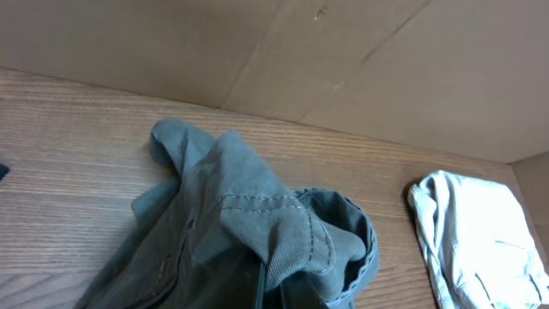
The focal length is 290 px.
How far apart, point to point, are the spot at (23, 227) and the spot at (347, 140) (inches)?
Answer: Around 20 in.
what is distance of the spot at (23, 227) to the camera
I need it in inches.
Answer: Around 13 in.
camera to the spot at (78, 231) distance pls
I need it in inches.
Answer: Around 13 in.
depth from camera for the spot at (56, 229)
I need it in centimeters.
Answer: Around 33 cm.
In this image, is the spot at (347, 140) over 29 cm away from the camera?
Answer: Yes.
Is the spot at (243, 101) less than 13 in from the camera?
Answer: No.
